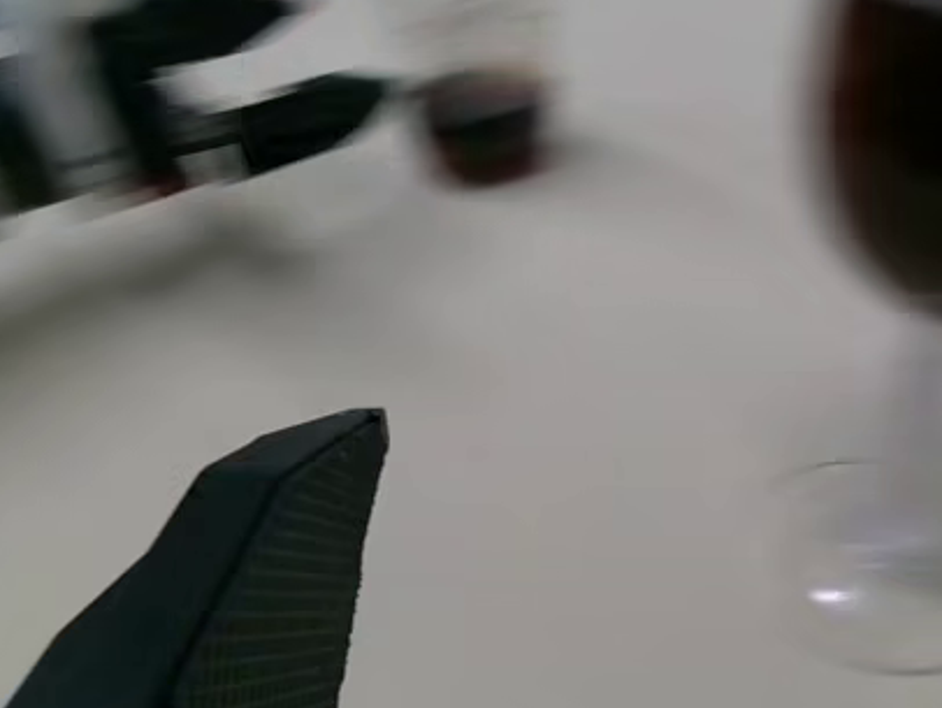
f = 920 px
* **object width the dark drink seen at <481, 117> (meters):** 0.051
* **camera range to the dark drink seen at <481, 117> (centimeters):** 38.2
